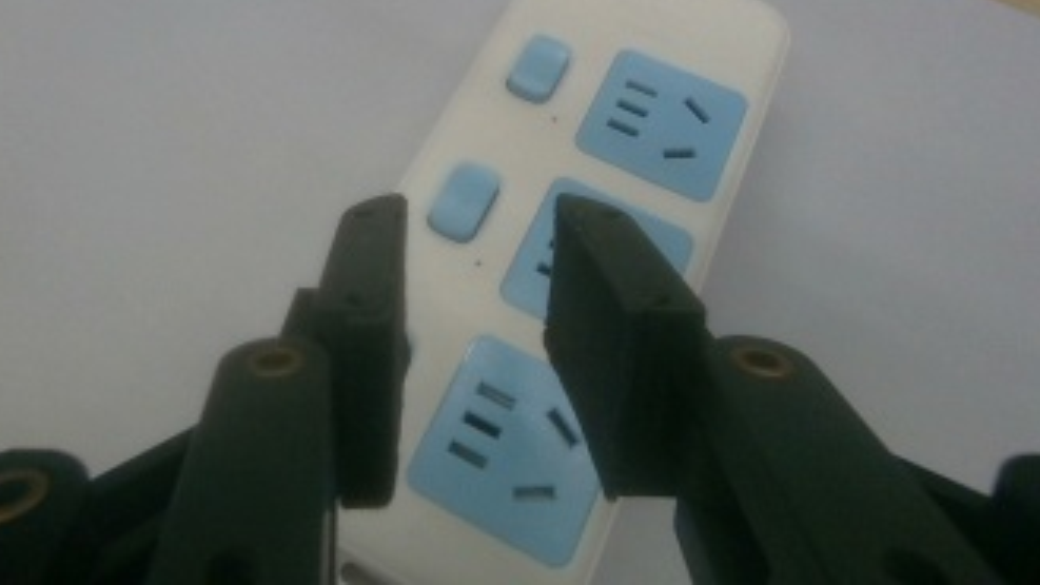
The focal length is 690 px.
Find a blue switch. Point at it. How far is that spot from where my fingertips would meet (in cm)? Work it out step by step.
Where the fingertips would meet: at (473, 245), depth ≈ 11.2 cm
Blue switch: at (459, 203), depth ≈ 15.9 cm
Ahead = object depth − fingertip depth = 15.9 − 11.2 = 4.7 cm
Right of the fingertips ≈ 0.1 cm
Down from the fingertips ≈ -0.7 cm
Total distance = √(ahead² + right² + down²) = √(4.7² + 0.1² + (-0.7)²) = 4.8 cm
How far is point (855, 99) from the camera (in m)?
0.210
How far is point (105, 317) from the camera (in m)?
0.178
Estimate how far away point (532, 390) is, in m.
0.140
